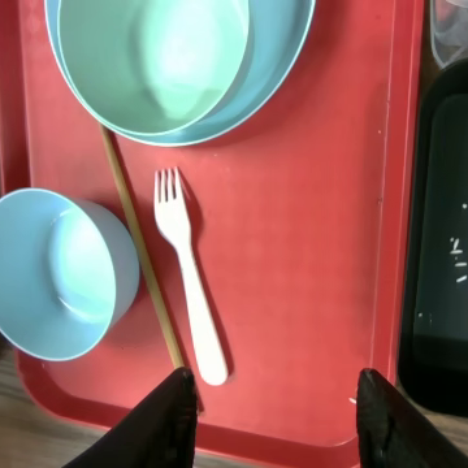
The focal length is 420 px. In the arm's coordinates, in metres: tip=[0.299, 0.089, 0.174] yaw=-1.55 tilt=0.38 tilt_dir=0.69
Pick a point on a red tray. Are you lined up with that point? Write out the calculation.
Red tray: at (300, 181)
Spot straight below the gripper: (346, 251)
Error right in the image ≈ -0.030 m
Error up in the image ≈ 0.045 m
Image right, in the arm's axes = (cos(yaw), sin(yaw)) = (cos(-1.55), sin(-1.55)) = (0.021, -1.000)
Image up, in the arm's axes = (-sin(yaw), cos(yaw)) = (1.000, 0.021)
Move = error right × image right + error up × image up = -0.030 × (0.021, -1.000) + 0.045 × (1.000, 0.021) = (0.044, 0.031) m
New position = tip + move = (0.299, 0.089) + (0.044, 0.031) = (0.343, 0.120) m
Distance to move = √(0.044² + 0.031²) = 0.054 m
Lined up (within 0.02 m)? 0.054 ≥ 0.02, so no
